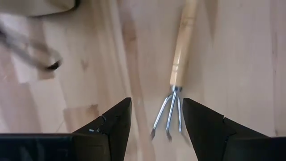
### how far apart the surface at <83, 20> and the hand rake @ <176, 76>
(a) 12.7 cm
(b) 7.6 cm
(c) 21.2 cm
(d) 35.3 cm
(a) 12.7 cm

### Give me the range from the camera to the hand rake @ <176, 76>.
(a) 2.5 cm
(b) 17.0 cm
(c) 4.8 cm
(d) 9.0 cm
(b) 17.0 cm

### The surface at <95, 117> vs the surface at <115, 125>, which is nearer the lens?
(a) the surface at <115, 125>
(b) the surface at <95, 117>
(a) the surface at <115, 125>

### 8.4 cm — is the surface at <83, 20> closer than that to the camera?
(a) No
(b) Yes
(a) No

